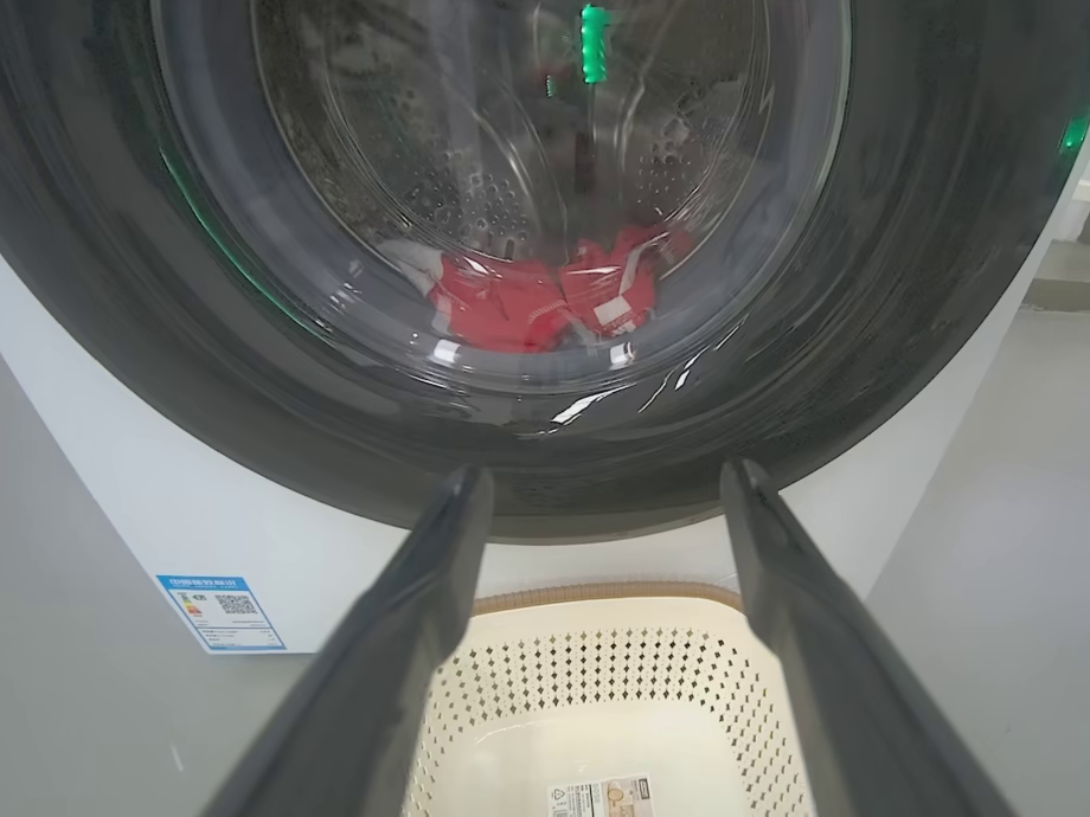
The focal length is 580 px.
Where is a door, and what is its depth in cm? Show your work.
Pixel: (936, 261)
Edges: (1, 252), (1030, 252)
Apparent size = 1030 - 1 = 1029 px
Actual size ≈ 45.0 cm
Depth = focal length · actual size / apparent size = 580 · 45.0 / 1029 = 25.4 cm
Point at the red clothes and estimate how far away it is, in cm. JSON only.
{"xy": [543, 302], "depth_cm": 37.6}
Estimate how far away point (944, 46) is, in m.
0.222
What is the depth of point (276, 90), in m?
0.290
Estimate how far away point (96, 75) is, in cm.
22.5
